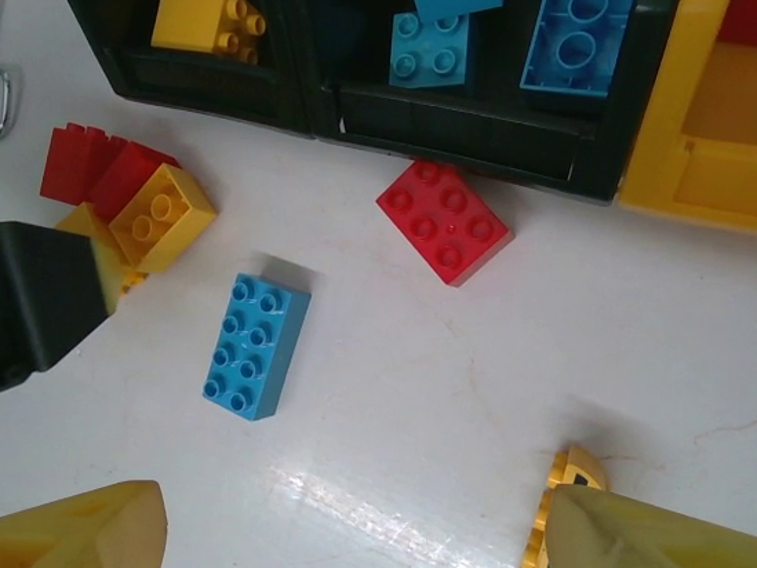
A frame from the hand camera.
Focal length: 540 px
Which is horizontally closer to the left edge of the image, the flat red studded brick at <444, 221> or the long blue studded brick at <254, 345>?
the long blue studded brick

In image coordinates where x increases rightward, what sign, positive or negative, does the horizontal displacement from the flat red studded brick at <444, 221> to the long blue studded brick at <254, 345> have?
negative

Suppose the yellow bin at <724, 179> gets bumped leftward in the photo. Does that move it toward the centre?
yes

